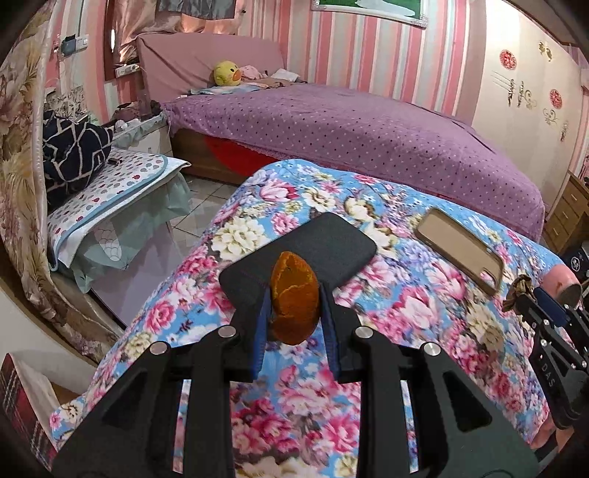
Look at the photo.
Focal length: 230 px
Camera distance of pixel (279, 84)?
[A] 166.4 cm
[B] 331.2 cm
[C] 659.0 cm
A

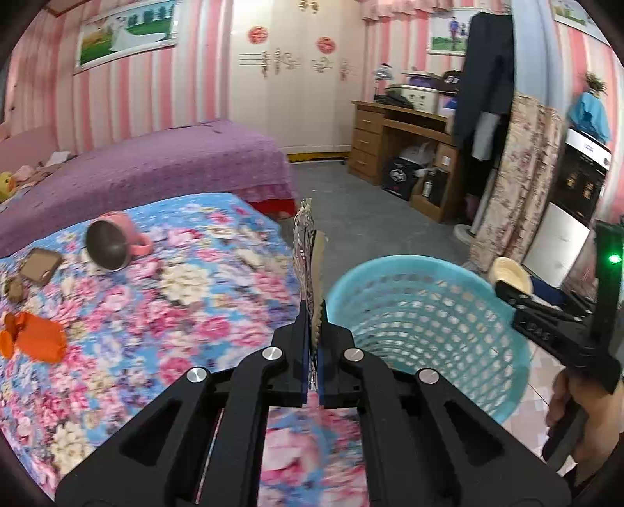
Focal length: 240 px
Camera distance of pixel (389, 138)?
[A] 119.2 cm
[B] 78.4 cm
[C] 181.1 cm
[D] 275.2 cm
C

